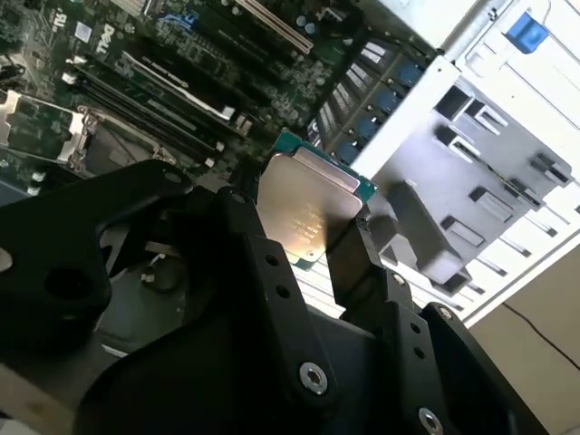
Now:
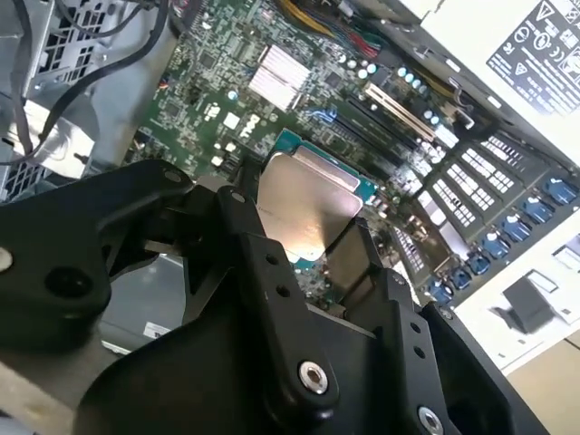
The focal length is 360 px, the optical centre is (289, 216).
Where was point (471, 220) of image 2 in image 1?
[333, 130]
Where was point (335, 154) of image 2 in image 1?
[208, 75]
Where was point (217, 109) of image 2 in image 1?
[63, 16]
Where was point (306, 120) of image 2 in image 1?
[167, 32]
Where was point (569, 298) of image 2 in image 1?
[502, 256]
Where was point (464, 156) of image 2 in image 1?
[348, 72]
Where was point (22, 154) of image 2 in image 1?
out of view
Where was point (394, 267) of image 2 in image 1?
hidden
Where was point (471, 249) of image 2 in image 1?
hidden
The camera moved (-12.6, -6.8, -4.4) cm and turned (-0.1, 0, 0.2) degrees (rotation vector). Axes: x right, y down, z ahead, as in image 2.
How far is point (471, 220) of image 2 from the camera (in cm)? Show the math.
In image 1: (333, 130)
Lens distortion: small
Without the rotation = (333, 130) rotated by (0.1, 0, -0.2) degrees = (333, 129)
Parallax in x = 333 - 471 = -138 px
Pixels from centre = 333 - 289 = 44 px
Depth = (focal length * move right - pixels from centre * move ahead) / parallax = (360 * (-12.6) - 44 * (-4.4)) / (-138) = (-4536 - (-193.6)) / (-138) = -4342.4 / (-138) = 31.5 cm
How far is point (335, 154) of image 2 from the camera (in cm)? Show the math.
In image 1: (208, 75)
Lens distortion: small
Without the rotation = (208, 75) rotated by (0.1, 0, -0.2) degrees = (207, 75)
Parallax in x = 207 - 335 = -128 px
Pixels from centre = 207 - 289 = -82 px
Depth = (focal length * move right - pixels from centre * move ahead) / parallax = (360 * (-12.6) - (-82) * (-4.4)) / (-128) = (-4536 - 360.8) / (-128) = -4896.8 / (-128) = 38.3 cm
